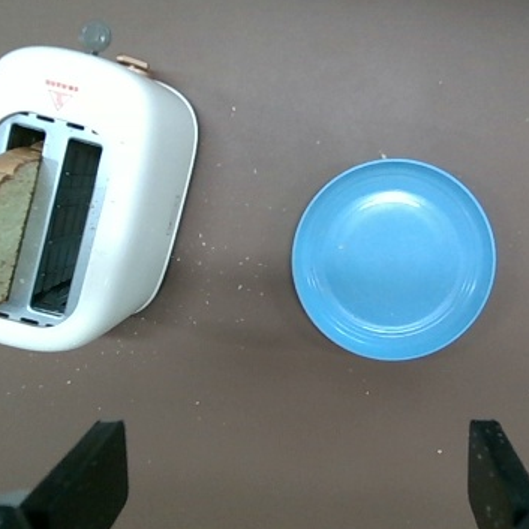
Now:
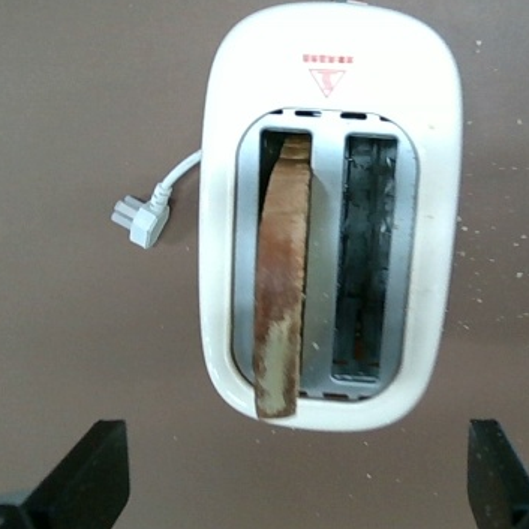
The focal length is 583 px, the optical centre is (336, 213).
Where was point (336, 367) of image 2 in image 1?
[39, 303]
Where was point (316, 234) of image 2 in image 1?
[37, 202]
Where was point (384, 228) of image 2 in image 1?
[87, 207]
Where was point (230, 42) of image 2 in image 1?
[1, 63]
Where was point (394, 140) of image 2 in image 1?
[100, 148]
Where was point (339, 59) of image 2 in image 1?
[69, 87]
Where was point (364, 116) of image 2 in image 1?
[82, 128]
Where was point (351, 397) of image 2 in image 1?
[40, 324]
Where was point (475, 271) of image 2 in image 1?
[207, 279]
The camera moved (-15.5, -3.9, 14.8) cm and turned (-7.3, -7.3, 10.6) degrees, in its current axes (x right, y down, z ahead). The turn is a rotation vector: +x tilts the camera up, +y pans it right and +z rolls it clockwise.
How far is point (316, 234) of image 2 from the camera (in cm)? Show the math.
Same point in image 1: (37, 202)
Lens distortion: small
With the camera's turn undone = (37, 202) rotated by (7.3, 7.3, -10.6) degrees = (120, 176)
Parallax in x = 120 - 316 = -196 px
Pixels from centre = 120 - 336 = -216 px
Depth = (focal length * move right - pixels from centre * move ahead) / parallax = (583 * (-15.5) - (-216) * 14.8) / (-196) = (-9036.5 - (-3196.8)) / (-196) = -5839.7 / (-196) = 29.8 cm
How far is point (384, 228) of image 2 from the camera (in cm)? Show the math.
Same point in image 1: (87, 207)
Lens distortion: small
With the camera's turn undone = (87, 207) rotated by (7.3, 7.3, -10.6) degrees = (166, 172)
Parallax in x = 166 - 384 = -218 px
Pixels from centre = 166 - 336 = -170 px
Depth = (focal length * move right - pixels from centre * move ahead) / parallax = (583 * (-15.5) - (-170) * 14.8) / (-218) = (-9036.5 - (-2516)) / (-218) = -6520.5 / (-218) = 29.9 cm
